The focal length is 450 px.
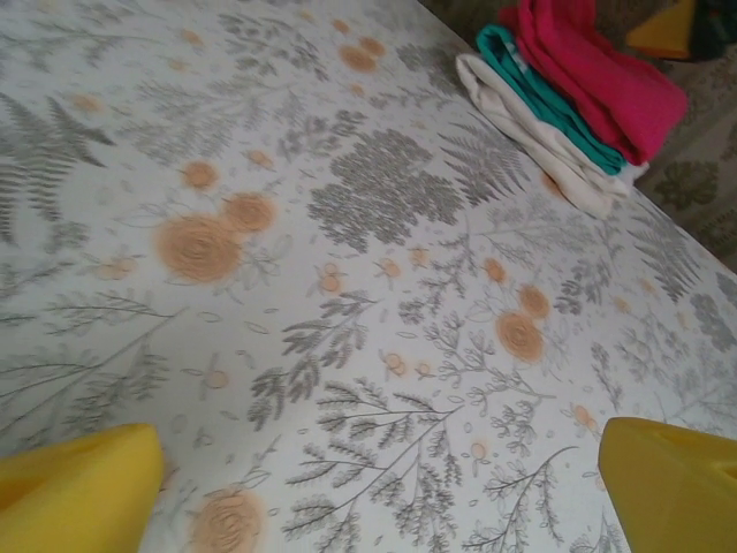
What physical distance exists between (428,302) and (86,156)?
223 millimetres

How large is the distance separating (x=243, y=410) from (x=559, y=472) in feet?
0.620

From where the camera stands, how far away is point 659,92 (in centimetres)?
41.8

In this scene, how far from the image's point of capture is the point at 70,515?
0.225 feet

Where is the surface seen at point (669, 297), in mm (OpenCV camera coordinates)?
(289, 20, 431)

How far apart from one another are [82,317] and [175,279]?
46 millimetres

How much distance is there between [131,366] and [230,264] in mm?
76

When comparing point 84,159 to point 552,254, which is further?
point 552,254

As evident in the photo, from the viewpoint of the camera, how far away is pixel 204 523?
0.594ft

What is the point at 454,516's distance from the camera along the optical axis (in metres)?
0.225

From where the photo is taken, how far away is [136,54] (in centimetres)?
31.4

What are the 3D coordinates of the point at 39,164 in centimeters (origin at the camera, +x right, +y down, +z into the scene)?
(-17.9, -6.1, 23.8)

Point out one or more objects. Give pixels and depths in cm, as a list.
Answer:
- red-pink t-shirt (599, 81): 40.4 cm

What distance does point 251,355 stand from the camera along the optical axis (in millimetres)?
228

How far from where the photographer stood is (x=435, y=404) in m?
0.257

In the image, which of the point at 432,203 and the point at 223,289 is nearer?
the point at 223,289

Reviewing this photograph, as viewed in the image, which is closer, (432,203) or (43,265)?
(43,265)

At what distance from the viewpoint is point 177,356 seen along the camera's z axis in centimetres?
21.3
